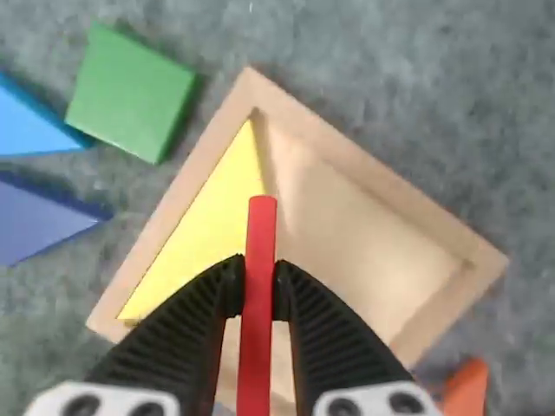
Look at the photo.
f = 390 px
Estimate, in the real 3D scene, the distance from the green square @ [130, 94] to the dark blue triangle @ [35, 221]. Use m.
~0.064 meters
Estimate, in the real 3D scene, the distance from the yellow triangle @ [208, 243] to the square wooden tray @ [381, 171]. Use m.
~0.074 meters
Estimate, in the real 3D scene, the distance from the light blue triangle @ [26, 126] to point [76, 295]. Use m.
~0.074 meters
Estimate, in the real 3D scene, the distance from point [158, 347] to point [244, 55]. Use m.
~0.101 meters
Estimate, in the real 3D scene, the distance from point [224, 85] to point [191, 69]. Use m.
~0.013 meters
Estimate, in the real 3D scene, the distance from point [264, 165] to point [512, 120]. Use m.
~0.093 meters
Tell me how far into the scene the green square @ [130, 94] sits, measured from the camera. Use m.
~0.136 meters
